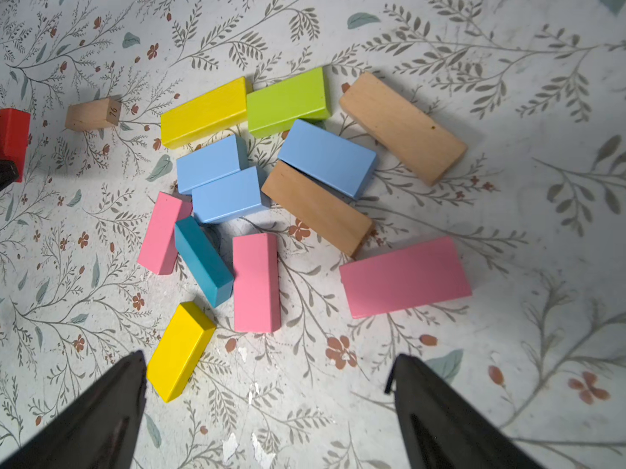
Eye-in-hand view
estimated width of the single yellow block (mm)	33
